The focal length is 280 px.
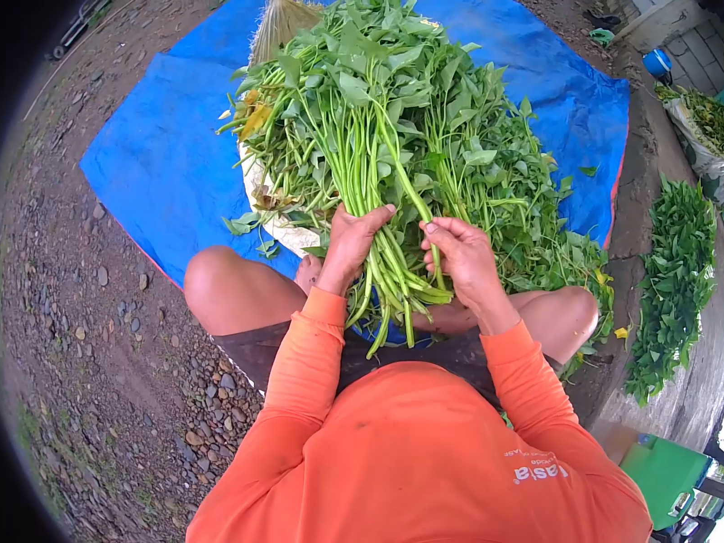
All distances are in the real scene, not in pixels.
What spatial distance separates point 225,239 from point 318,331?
0.565m

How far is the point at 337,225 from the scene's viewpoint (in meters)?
0.433

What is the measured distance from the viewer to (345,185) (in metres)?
0.434

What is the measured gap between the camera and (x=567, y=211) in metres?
0.817

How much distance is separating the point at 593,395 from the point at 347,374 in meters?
0.790

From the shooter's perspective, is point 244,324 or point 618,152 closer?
point 244,324

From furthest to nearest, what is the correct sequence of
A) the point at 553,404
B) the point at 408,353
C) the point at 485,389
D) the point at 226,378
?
the point at 226,378 → the point at 408,353 → the point at 485,389 → the point at 553,404

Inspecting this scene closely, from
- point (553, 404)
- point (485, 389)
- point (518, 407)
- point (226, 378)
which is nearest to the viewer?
point (553, 404)

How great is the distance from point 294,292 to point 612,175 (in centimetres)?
137.2

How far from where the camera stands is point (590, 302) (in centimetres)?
40.3

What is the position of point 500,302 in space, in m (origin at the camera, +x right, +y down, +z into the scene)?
(0.183, 0.042, 0.337)

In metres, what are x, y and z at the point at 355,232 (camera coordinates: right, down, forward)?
(-0.011, -0.056, 0.407)

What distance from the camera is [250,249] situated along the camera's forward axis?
77.9 cm

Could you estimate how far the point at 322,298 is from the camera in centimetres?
39.1

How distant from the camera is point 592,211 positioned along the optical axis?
821 millimetres

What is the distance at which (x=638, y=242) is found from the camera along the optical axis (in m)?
0.632

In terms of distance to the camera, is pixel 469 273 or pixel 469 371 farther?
pixel 469 371

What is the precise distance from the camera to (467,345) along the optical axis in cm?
52.4

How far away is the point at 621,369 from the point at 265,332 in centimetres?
95.8

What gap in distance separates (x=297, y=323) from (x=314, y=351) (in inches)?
1.85

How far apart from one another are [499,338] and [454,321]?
0.338m

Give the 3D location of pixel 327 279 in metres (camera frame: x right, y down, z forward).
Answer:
(-0.050, 0.011, 0.403)

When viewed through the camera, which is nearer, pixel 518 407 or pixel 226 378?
pixel 518 407
